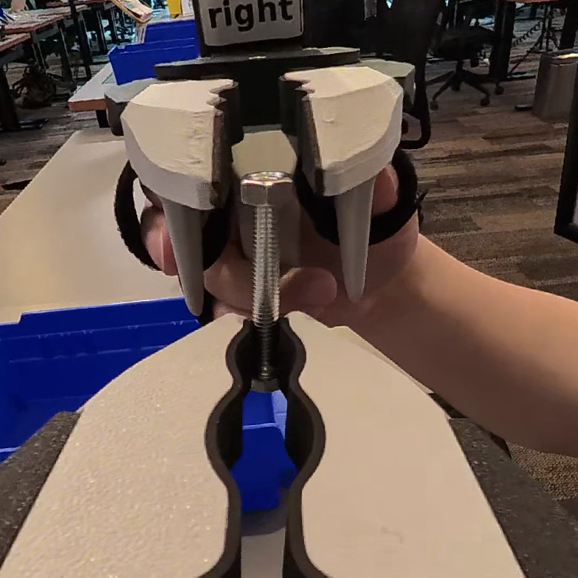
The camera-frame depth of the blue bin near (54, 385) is 61.9 cm.
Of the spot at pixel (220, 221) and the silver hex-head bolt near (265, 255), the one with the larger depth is the spot at pixel (220, 221).
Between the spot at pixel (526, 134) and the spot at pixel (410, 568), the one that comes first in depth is the spot at pixel (410, 568).
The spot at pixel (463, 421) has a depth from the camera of 9.4 cm.
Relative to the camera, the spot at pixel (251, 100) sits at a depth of 20.7 cm.
